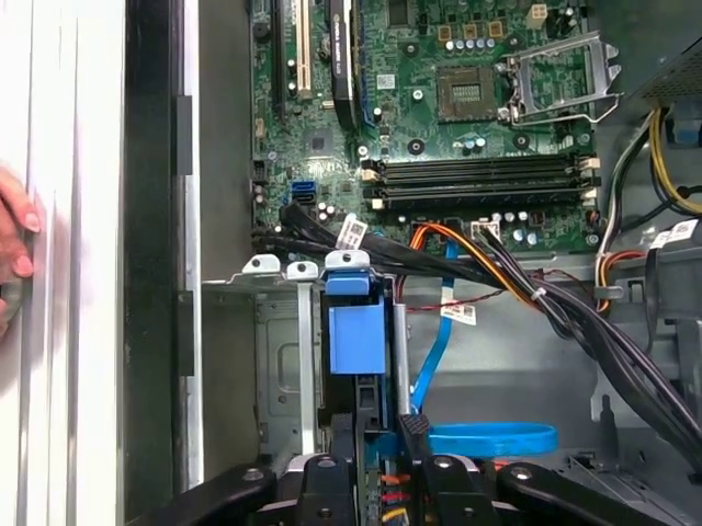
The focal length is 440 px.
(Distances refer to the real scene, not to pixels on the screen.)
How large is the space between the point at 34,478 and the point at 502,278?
0.379m

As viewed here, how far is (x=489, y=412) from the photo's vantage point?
0.315m

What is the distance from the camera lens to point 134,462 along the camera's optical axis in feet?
0.505

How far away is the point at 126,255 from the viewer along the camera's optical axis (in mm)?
160

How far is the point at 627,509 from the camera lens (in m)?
0.092

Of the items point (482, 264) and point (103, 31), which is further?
point (103, 31)

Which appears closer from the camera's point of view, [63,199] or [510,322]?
[510,322]

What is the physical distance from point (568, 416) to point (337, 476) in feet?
0.864

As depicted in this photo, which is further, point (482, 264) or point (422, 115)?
point (422, 115)

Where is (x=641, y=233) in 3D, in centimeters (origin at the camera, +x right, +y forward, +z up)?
(20.6, 30.3, 2.4)

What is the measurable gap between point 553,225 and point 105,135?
1.165 ft

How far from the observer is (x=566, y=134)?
1.007 ft

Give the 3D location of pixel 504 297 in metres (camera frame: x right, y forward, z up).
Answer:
(0.115, 0.322, -0.022)

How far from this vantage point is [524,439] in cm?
16.8

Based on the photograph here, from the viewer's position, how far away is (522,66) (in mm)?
310

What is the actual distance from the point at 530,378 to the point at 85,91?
0.421 metres

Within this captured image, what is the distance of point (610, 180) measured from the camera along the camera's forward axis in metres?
0.309
